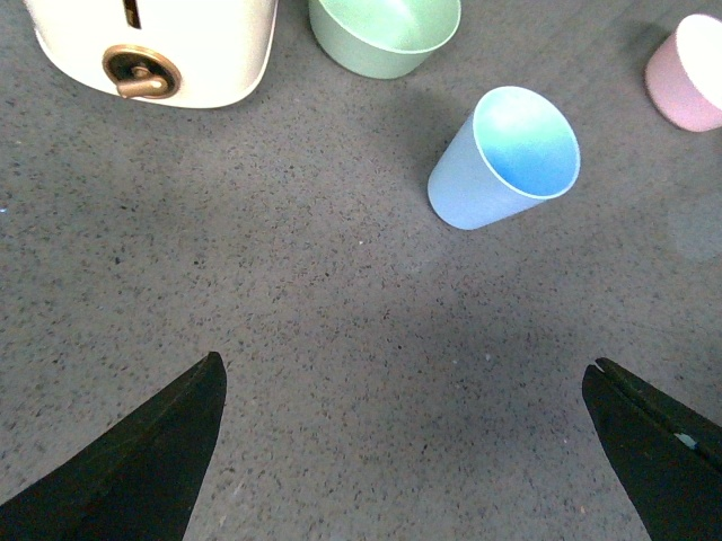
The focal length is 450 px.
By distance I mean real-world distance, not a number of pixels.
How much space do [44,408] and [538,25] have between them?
517 mm

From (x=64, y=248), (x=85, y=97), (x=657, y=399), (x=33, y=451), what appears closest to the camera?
(x=657, y=399)

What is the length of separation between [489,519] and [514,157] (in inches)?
9.49

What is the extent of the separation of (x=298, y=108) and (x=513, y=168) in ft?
0.53

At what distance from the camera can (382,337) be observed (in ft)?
0.96

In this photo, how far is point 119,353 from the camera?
242 mm

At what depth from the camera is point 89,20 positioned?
21.5 cm

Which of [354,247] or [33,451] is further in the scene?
[354,247]

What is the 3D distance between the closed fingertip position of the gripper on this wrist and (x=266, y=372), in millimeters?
178

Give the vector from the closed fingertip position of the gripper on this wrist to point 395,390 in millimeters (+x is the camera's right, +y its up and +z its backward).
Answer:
(13, -51, -184)

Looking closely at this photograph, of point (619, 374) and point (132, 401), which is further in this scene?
point (132, 401)

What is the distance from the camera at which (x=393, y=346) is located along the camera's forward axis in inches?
11.60

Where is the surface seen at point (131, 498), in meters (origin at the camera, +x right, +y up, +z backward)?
(-0.034, -0.033, -0.067)

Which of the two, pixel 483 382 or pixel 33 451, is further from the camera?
pixel 483 382

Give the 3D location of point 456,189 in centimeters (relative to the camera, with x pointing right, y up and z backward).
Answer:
(6.3, 5.7, -29.6)

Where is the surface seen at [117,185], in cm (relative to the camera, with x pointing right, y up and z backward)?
(-14.5, 5.5, -26.7)

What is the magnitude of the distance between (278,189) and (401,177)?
9.4 cm

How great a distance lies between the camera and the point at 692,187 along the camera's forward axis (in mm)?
440

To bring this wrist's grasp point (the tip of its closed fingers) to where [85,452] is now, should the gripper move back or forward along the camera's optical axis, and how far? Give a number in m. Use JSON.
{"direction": "back", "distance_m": 0.033}

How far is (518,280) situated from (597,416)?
0.840ft

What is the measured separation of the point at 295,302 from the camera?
0.925ft

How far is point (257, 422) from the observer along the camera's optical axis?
254 millimetres

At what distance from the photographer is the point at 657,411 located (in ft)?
0.26

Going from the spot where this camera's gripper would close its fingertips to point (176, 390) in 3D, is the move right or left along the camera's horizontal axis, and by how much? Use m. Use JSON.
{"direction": "left", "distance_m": 0.044}

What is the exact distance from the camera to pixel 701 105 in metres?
0.43

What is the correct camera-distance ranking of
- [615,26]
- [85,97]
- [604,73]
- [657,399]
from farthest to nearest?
1. [615,26]
2. [604,73]
3. [85,97]
4. [657,399]

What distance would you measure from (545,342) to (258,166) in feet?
0.79
